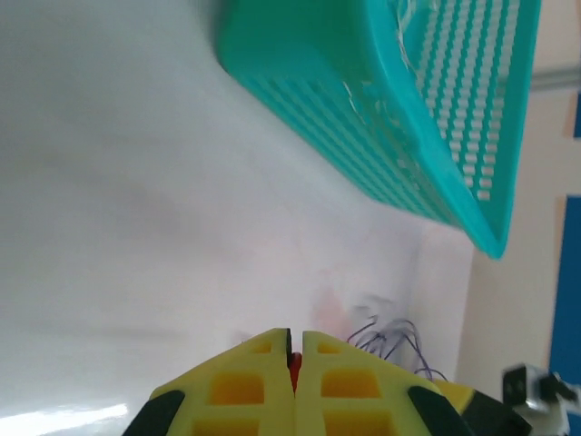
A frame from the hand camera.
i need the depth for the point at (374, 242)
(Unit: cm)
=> I'd say 33.1 centimeters.
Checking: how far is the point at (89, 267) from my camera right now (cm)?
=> Maybe 14.0 centimeters.
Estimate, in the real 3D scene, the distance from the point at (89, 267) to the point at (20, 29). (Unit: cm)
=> Somewhere around 8.6 centimeters.
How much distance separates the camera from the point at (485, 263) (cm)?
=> Depth: 68.9 centimeters.
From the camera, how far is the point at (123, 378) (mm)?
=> Looks like 154 millimeters.
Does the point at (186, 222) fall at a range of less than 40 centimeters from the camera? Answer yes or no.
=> Yes
